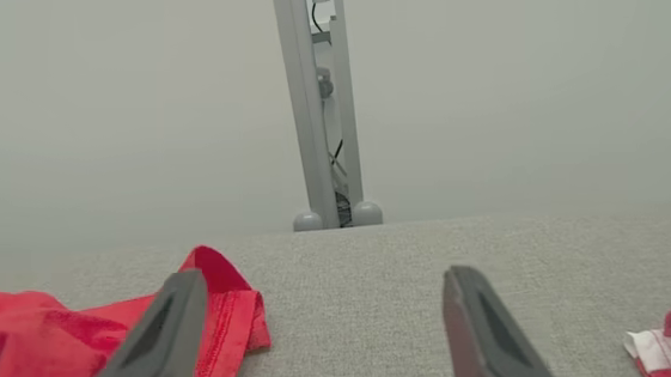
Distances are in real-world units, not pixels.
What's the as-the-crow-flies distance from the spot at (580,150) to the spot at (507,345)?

Roughly 27.4 inches

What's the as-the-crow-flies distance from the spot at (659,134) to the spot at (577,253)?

Roughly 16.5 inches

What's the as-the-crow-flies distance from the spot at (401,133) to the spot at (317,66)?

Roughly 5.0 inches

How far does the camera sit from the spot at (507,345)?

Roughly 3.4 inches

